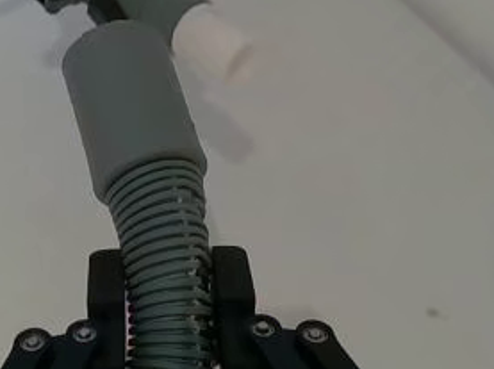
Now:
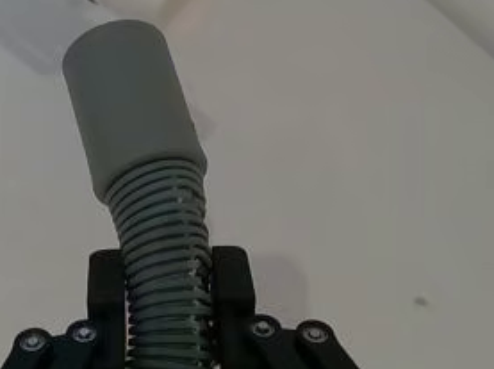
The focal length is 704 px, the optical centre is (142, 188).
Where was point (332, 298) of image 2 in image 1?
[349, 311]
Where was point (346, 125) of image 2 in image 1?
[368, 158]
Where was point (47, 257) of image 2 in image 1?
hidden
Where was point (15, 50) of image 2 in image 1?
hidden
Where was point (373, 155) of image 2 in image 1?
[392, 186]
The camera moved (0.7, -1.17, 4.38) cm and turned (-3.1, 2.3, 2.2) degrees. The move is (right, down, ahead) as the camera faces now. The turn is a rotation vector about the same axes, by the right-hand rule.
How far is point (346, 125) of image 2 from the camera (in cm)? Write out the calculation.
In image 1: (368, 158)
Lens distortion: small
Corrected for the turn = (368, 158) rotated by (3.1, -2.3, -2.2) degrees = (336, 112)
Shift in y = 112 − 125 = -13 px
Pixels from centre = 112 − 188 = -76 px
Depth = (focal length × move down − pixels from centre × move ahead) ÷ shift = (704 × (-1.17) − (-76) × 4.38) ÷ (-13) = (-823.68 − (-332.88)) ÷ (-13) = -490.8 ÷ (-13) = 37.8 cm
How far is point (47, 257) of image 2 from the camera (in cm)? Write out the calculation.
In image 1: hidden, so can't triangulate
Depth by eye ≈ 30.6 cm
